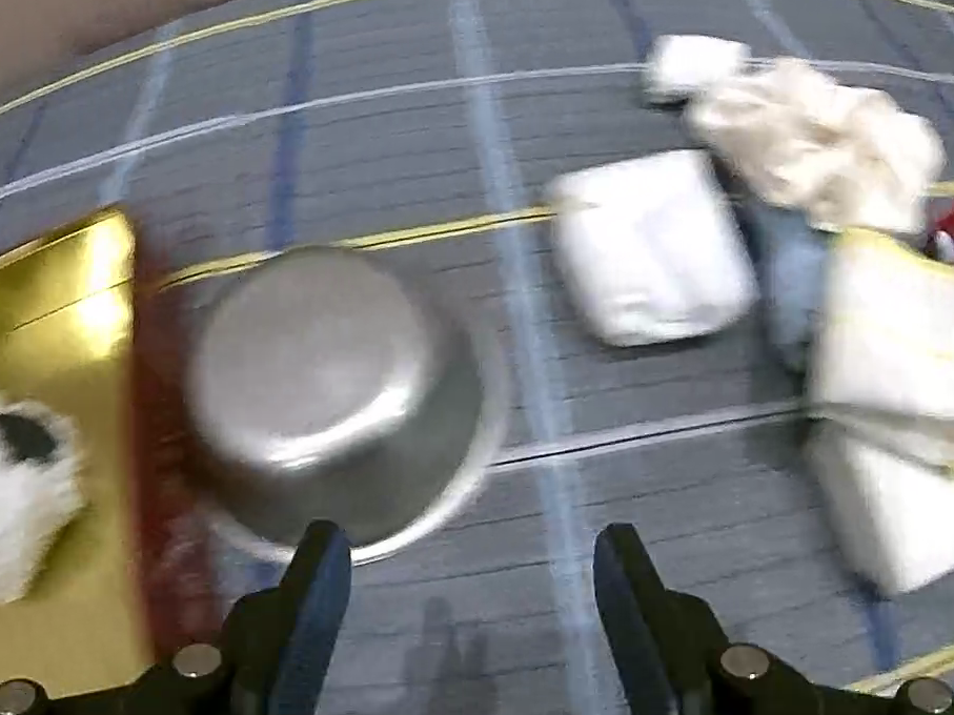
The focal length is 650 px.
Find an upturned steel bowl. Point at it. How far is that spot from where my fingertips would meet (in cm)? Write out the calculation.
Where the fingertips would meet: at (468, 530), depth ≈ 13.1 cm
Upturned steel bowl: at (335, 393), depth ≈ 19.8 cm
Ahead = object depth − fingertip depth = 19.8 − 13.1 = 6.7 cm
Right of the fingertips ≈ -4.2 cm
Down from the fingertips ≈ -2.5 cm
Distance = √(ahead² + right² + down²) = √(6.7² + (-4.2)² + (-2.5)²) = 8.3 cm
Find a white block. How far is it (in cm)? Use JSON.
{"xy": [920, 501], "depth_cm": 17.3}
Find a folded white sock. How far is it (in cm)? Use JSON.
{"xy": [648, 245], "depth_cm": 23.5}
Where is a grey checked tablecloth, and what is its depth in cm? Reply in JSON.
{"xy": [482, 689], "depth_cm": 18.4}
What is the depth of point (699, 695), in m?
0.07
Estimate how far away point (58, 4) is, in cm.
36.0
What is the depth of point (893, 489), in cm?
17.7
